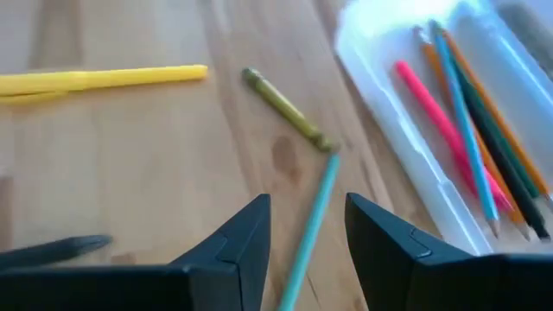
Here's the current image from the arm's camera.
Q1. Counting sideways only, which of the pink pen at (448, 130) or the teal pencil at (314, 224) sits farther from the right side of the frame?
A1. The teal pencil

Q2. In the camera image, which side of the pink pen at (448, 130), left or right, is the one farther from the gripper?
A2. Right

